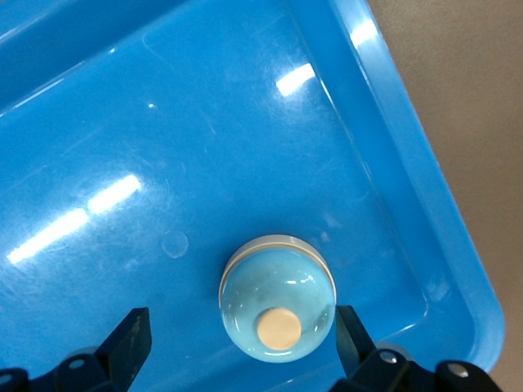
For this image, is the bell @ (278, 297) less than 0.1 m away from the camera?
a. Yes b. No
b. No

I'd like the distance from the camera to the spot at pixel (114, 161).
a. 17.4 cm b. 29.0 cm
a. 17.4 cm

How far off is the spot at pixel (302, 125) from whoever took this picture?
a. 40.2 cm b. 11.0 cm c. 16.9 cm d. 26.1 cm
c. 16.9 cm

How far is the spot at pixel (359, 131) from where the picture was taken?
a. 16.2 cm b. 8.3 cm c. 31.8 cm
a. 16.2 cm

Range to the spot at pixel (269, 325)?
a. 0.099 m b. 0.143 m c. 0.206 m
b. 0.143 m

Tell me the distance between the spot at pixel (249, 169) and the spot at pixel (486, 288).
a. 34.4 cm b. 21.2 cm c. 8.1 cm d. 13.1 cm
d. 13.1 cm

